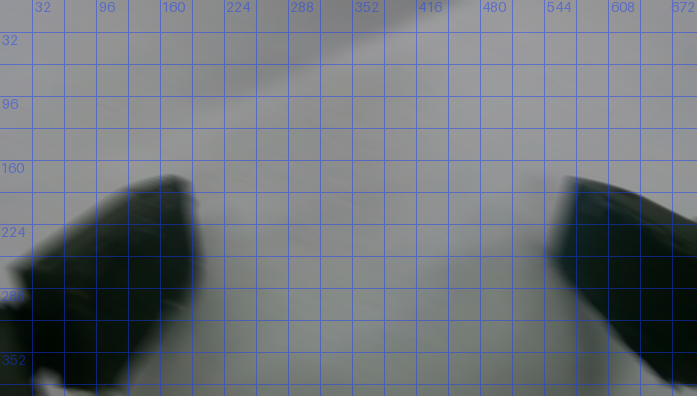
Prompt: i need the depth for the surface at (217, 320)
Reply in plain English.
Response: Approximately 88mm.

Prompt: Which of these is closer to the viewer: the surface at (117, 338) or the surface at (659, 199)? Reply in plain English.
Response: The nearer one is the surface at (117, 338).

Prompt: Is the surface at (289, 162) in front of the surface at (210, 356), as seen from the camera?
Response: No

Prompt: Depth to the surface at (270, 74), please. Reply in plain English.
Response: 118mm.

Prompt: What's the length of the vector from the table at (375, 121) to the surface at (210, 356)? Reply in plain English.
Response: approx 76mm

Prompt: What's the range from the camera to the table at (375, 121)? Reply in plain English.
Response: Approximately 111mm.

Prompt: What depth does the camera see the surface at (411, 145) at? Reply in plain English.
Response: The camera is 108mm from the surface at (411, 145).

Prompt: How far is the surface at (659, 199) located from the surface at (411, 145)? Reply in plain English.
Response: approx 70mm

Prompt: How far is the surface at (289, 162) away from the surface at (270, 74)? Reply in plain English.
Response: approx 33mm

